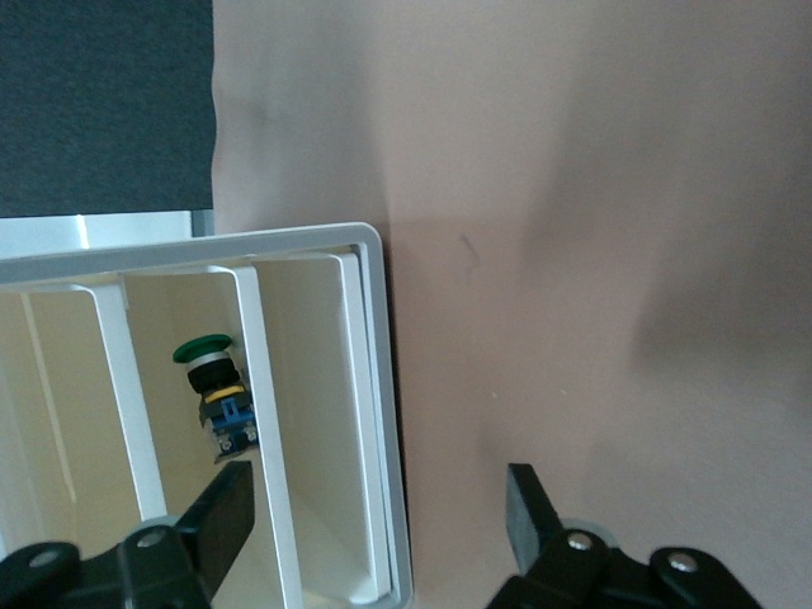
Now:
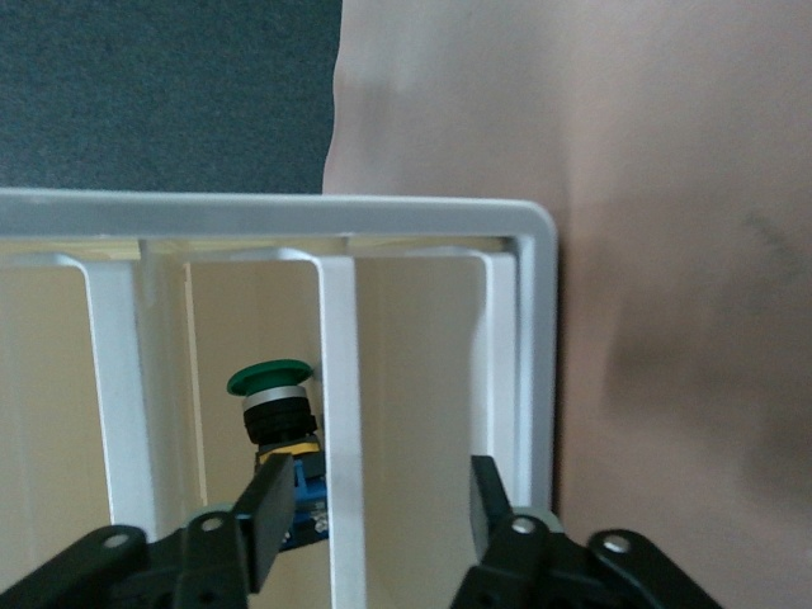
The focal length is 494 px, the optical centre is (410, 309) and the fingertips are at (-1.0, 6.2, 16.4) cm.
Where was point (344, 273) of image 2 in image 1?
[251, 278]
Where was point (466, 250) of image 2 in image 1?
[326, 254]
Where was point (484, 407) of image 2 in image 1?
[348, 359]
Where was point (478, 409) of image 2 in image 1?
[346, 361]
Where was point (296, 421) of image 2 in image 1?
[225, 374]
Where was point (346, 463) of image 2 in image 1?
[267, 413]
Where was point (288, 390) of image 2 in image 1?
[217, 354]
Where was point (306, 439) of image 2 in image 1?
[234, 384]
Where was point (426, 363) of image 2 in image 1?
[313, 330]
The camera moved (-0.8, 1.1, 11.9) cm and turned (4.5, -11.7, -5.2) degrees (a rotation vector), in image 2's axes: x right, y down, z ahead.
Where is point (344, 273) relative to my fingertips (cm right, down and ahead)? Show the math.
Match in image 1: (251, 278)
Lens distortion: small
Without the rotation = (251, 278) rotated by (-4.5, 11.7, 5.2) degrees = (359, 308)
Parallax in y = 308 - 273 = 35 px
Pixels from centre = 308 - 309 = -1 px
Depth = (focal length · move down - pixels from centre · move ahead) / parallax = (494 · 1.1 - (-1) · 11.9) / 35 = (543.4 - (-11.9)) / 35 = 555.3 / 35 = 15.9 cm
Right of the camera = (x - centre x) · depth / focal length = (344 - 410) · 15.9 / 494 = -2.1 cm
Down from the camera = (y - centre y) · depth / focal length = (273 - 309) · 15.9 / 494 = -1.2 cm
Offset = (right, down, depth) - fingertips = (-2.1, -1.2, 15.9) - (-1.0, 6.2, 16.4) = (-1.1, -7.4, -0.5) cm
Between the fingers? no
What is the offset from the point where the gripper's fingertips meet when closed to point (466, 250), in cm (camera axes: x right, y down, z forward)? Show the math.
Match in image 1: (326, 254)
Lens distortion: small
Without the rotation = (326, 254) rotated by (-4.5, 11.7, 5.2) degrees = (431, 291)
Parallax in y = 291 - 250 = 41 px
Pixels from centre = 291 - 309 = -18 px
Depth = (focal length · move down - pixels from centre · move ahead) / parallax = (494 · 1.1 - (-18) · 11.9) / 41 = (543.4 - (-214.2)) / 41 = 757.6 / 41 = 18.5 cm
Right of the camera = (x - centre x) · depth / focal length = (466 - 410) · 18.5 / 494 = 2.1 cm
Down from the camera = (y - centre y) · depth / focal length = (250 - 309) · 18.5 / 494 = -2.2 cm
Offset = (right, down, depth) - fingertips = (2.1, -2.2, 18.5) - (-1.0, 6.2, 16.4) = (3.1, -8.4, 2.1) cm
Between the fingers? no
